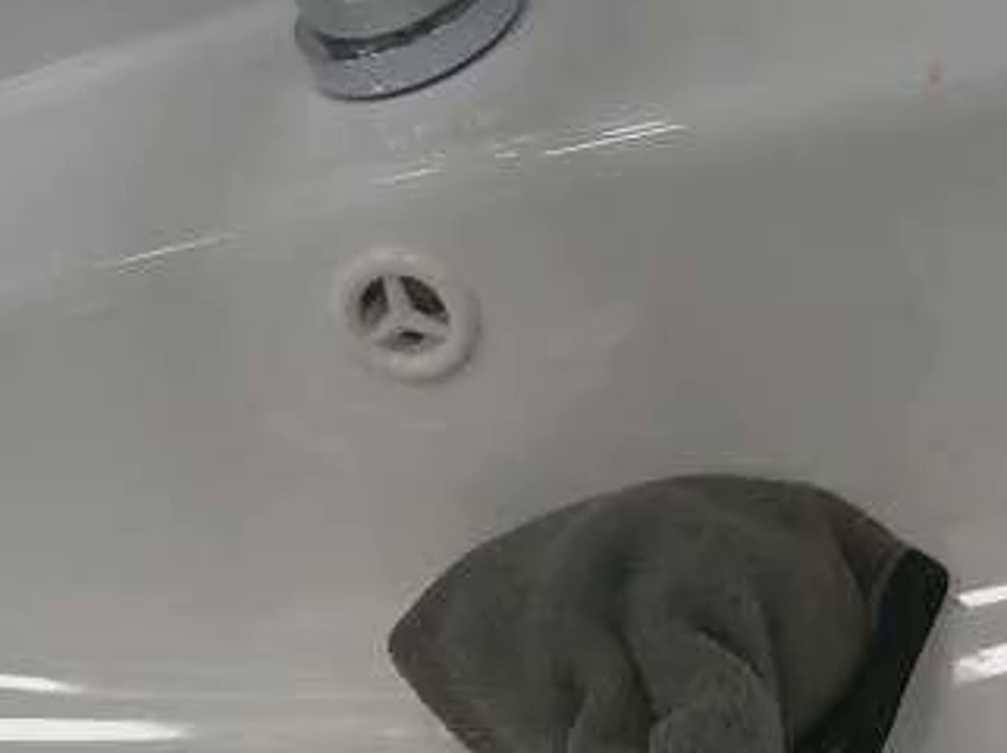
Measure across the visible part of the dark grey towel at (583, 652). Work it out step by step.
True span ≈ 7.9 cm
Edges: (421, 596), (809, 732)
Span in pixels = √((809 - 421)² + (732 - 596)²) = 411 px
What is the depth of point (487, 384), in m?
0.249
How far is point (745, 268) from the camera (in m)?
0.225
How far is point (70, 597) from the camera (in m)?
0.296
